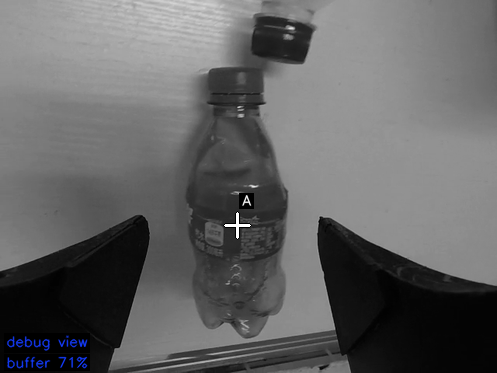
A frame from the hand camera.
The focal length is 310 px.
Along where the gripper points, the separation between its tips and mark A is five millimetres.
